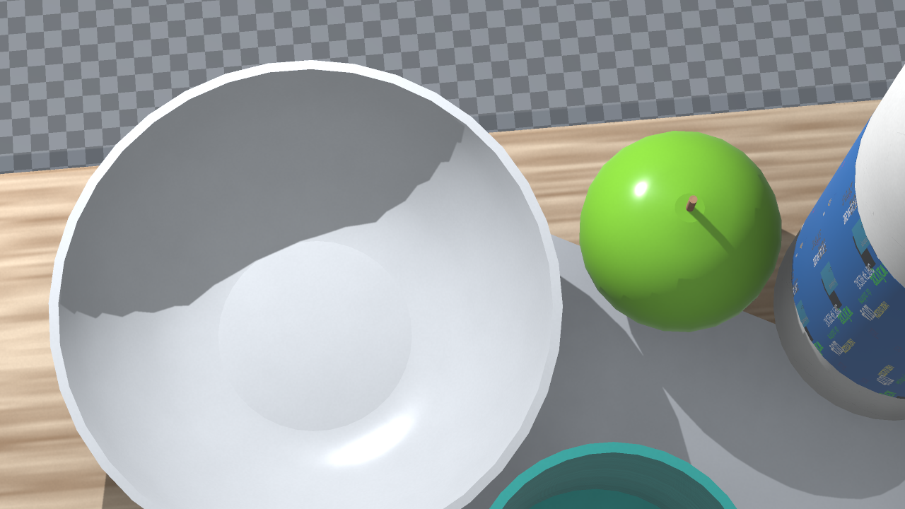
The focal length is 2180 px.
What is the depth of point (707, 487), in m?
0.62
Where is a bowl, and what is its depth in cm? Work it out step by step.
Position in the image: (305, 297)
Edge pixels: (51, 284), (560, 284)
Size in pixels = 560 − 51 = 509 px
Physical size ≈ 15.6 cm
Depth = focal length × physical size ÷ size in pixels = 2180 × 15.6 ÷ 509 = 66.8 cm
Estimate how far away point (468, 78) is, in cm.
169.0
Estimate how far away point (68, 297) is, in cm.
67.3
